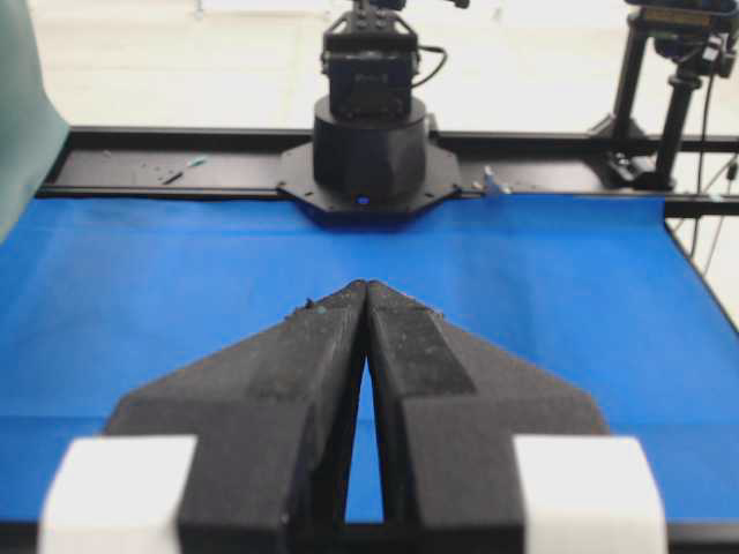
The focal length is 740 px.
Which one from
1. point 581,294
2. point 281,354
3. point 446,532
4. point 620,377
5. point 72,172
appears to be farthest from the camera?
point 72,172

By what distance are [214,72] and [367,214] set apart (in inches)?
87.80

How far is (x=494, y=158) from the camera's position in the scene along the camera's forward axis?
0.897 meters

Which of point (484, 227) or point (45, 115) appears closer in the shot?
point (484, 227)

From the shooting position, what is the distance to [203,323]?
2.029 feet

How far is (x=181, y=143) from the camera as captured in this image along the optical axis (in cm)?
91.7

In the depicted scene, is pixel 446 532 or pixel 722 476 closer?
pixel 446 532

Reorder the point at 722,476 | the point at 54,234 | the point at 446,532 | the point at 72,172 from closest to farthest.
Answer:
the point at 446,532
the point at 722,476
the point at 54,234
the point at 72,172

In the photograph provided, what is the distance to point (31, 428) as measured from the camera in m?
0.513

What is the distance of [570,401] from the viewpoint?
0.084 metres

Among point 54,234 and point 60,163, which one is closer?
point 54,234

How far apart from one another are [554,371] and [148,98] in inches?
88.70

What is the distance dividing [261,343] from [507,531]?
56mm

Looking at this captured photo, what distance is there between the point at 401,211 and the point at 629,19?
10.68 inches

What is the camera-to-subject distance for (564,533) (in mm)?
70

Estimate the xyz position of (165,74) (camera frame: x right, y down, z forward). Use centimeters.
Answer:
(-71.5, -74.3, 275.0)

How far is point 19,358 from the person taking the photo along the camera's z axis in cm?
57.9

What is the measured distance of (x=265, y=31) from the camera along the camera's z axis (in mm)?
3212

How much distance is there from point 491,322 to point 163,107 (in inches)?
82.30

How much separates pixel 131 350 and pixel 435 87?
7.455 ft

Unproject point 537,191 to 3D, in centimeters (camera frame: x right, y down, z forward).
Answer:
(20.2, -9.1, 82.3)

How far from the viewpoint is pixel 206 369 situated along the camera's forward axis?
102 mm

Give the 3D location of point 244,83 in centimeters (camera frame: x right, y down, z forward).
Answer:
(-40.9, -68.8, 267.4)
